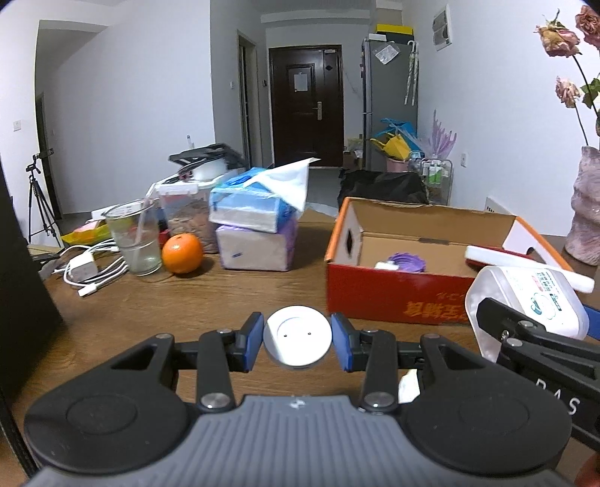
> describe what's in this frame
A black gripper with blue fingertips holds a round white disc over a wooden table with an open box, tissue packs, an orange fruit, a glass and cables, with a hallway and dark door behind.
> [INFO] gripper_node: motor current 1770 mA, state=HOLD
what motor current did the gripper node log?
1770 mA
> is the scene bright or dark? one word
Bright
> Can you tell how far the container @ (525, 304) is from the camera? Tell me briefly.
Approximately 115 mm.
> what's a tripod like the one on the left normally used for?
It holds a camera or similar device steady.
